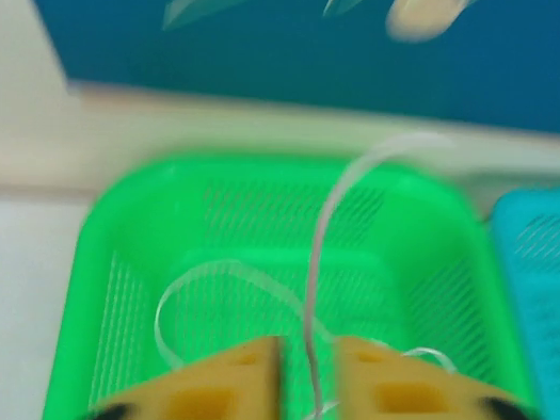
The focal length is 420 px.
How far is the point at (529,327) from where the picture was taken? 9.9 inches
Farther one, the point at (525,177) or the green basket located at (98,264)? the point at (525,177)
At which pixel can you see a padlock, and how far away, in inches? I don't see a padlock.
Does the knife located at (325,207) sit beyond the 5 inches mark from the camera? This image doesn't seem to have a knife in it.
